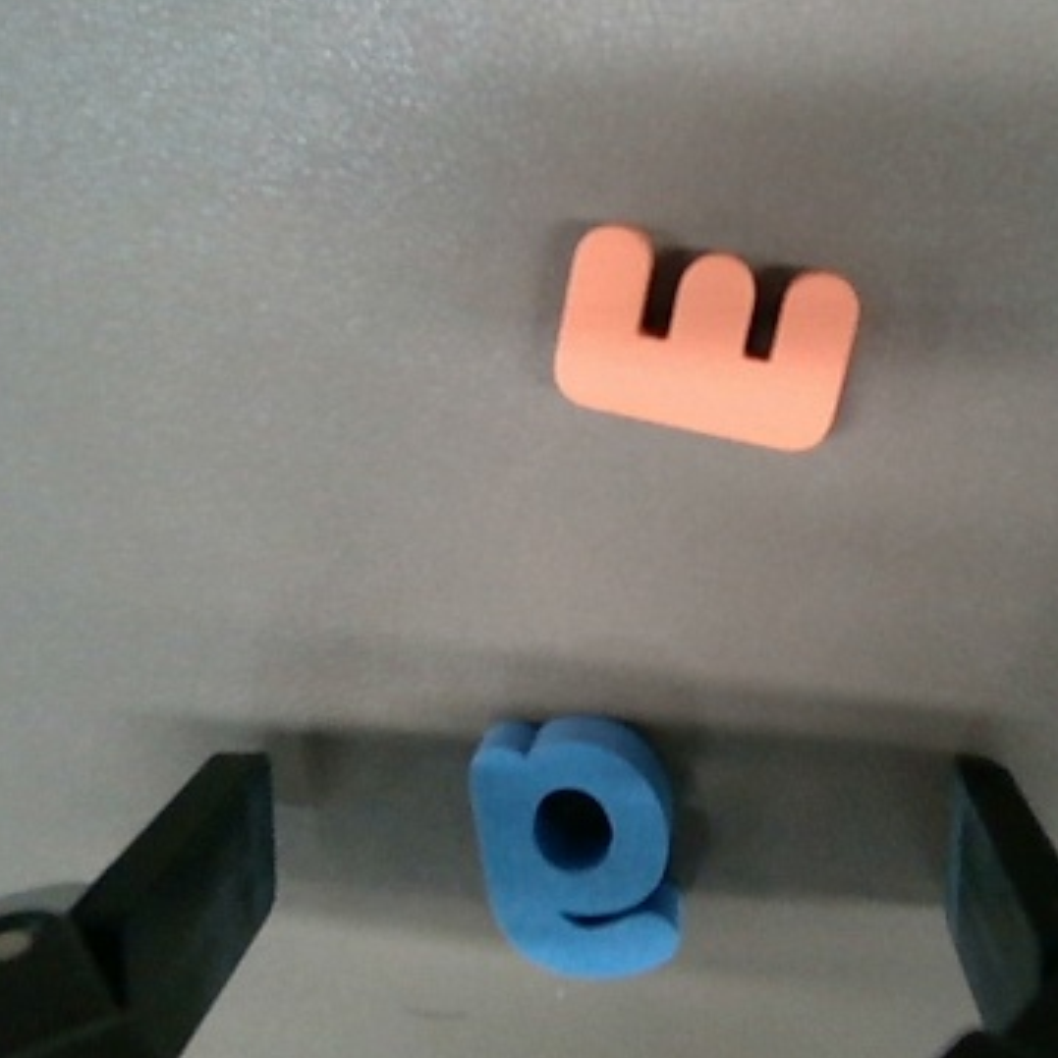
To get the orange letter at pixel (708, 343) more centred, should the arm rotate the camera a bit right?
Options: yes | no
yes
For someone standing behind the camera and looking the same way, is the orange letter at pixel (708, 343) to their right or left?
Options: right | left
right
